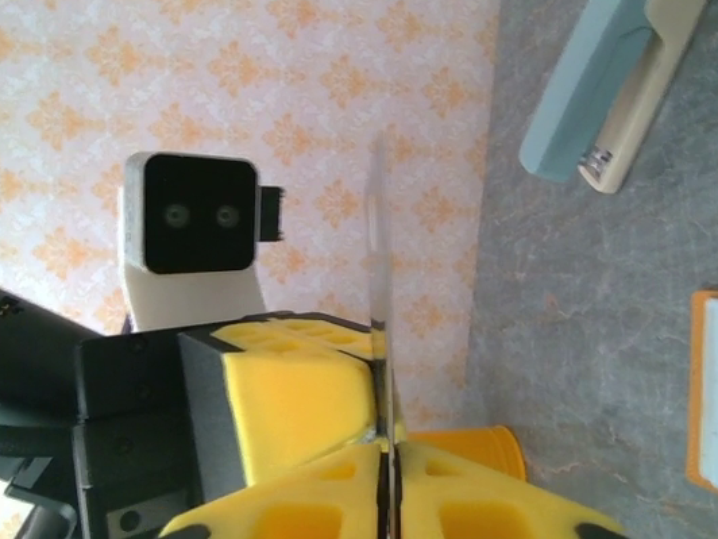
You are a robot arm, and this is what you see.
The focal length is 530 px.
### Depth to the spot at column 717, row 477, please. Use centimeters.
25.3 cm

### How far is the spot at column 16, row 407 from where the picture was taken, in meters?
0.217 m

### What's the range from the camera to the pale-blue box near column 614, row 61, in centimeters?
29.6 cm

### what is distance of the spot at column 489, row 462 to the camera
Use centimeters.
47.8 cm

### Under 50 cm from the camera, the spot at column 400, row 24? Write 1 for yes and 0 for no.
0

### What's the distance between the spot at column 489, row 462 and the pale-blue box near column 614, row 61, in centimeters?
35.1 cm

